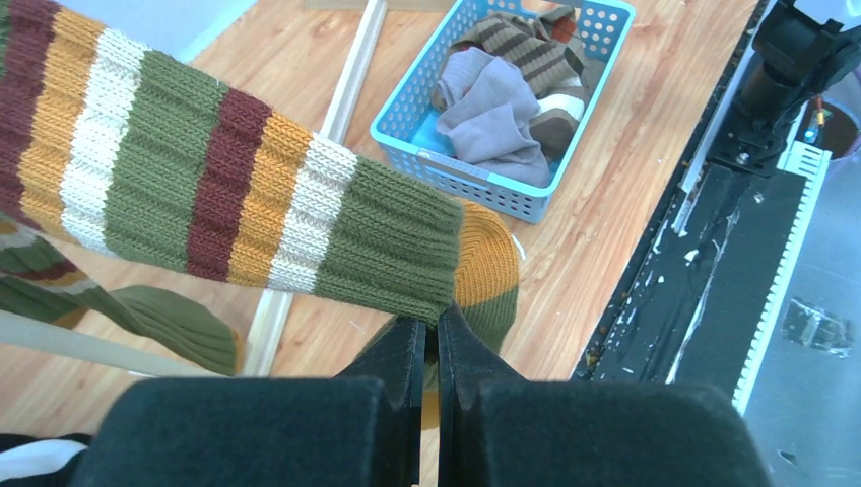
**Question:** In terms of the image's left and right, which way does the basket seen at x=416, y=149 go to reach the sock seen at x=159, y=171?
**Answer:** left

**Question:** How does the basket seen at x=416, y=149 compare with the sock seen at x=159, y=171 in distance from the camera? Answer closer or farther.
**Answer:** farther

